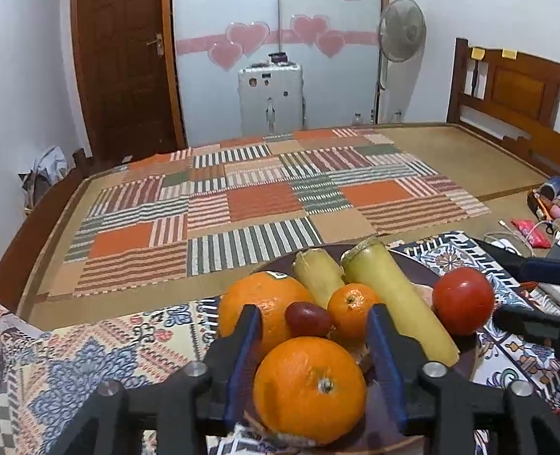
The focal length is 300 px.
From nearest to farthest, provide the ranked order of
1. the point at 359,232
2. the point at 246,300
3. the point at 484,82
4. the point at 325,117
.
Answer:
the point at 246,300
the point at 359,232
the point at 484,82
the point at 325,117

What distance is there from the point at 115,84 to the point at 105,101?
0.173m

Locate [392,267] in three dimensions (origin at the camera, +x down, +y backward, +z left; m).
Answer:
(0.027, -0.194, -0.076)

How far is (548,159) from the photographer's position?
0.884 m

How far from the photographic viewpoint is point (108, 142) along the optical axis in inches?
91.24

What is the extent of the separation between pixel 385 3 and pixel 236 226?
2078mm

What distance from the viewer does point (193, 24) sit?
1.558 meters

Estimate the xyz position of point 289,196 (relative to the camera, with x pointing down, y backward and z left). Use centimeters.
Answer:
(-8.3, -80.3, -2.5)

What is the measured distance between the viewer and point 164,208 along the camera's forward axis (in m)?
0.809

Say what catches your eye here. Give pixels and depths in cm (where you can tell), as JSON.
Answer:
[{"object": "patchwork mat", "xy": [267, 209], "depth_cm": 75.7}, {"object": "dark red grape", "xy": [308, 317], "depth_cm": 16.5}, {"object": "yellow banana", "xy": [396, 304]}, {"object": "dark plate", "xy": [379, 430], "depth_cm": 14.4}, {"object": "red tomato", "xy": [463, 300], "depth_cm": 16.8}, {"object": "small mandarin", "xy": [354, 310], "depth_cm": 16.6}]

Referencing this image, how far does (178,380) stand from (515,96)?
1.555 metres

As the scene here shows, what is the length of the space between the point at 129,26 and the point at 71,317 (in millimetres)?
2399

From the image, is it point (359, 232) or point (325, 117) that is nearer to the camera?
point (359, 232)

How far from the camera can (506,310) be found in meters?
0.123

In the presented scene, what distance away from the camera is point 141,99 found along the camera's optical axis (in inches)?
86.86

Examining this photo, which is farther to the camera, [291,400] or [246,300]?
[246,300]

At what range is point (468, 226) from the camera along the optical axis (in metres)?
0.638

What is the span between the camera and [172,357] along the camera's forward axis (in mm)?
224
